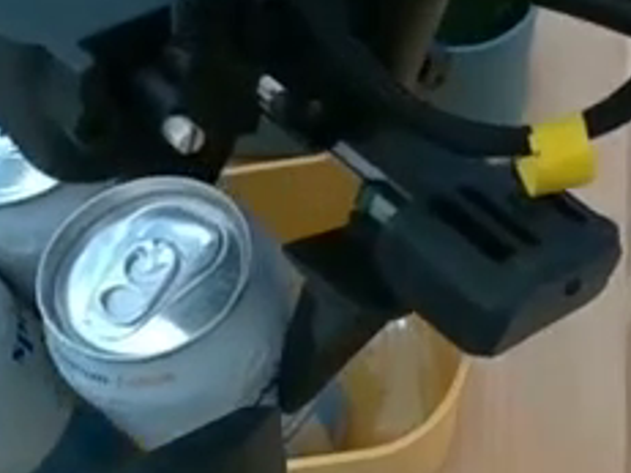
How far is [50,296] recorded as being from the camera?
256 millimetres

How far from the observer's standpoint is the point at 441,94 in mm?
378

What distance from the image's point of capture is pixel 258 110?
201 millimetres

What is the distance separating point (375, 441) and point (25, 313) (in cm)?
12.9

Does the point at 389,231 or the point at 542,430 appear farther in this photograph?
the point at 542,430

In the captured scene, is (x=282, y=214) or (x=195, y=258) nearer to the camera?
(x=195, y=258)

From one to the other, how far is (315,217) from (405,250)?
0.645ft

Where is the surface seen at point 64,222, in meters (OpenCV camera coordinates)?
(-0.066, -0.003, 0.266)

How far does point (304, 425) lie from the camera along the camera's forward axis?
31.4 cm

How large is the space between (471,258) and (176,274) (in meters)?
0.099

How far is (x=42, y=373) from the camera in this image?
28.5cm

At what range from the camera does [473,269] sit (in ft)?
0.564

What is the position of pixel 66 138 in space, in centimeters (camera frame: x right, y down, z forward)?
(-4.4, -1.8, 17.8)

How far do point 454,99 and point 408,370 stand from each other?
118 mm

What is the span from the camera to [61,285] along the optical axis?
0.258 metres

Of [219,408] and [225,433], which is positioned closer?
[225,433]

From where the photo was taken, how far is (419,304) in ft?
0.585

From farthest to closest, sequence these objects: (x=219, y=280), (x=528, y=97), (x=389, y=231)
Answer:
(x=528, y=97), (x=219, y=280), (x=389, y=231)

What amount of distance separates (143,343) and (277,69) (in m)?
0.086

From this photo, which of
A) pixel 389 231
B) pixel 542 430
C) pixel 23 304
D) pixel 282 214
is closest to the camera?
pixel 389 231

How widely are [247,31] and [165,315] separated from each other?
0.295 ft

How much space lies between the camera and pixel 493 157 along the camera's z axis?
0.619 ft

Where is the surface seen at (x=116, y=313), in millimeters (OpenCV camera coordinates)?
(-49, 20, 246)
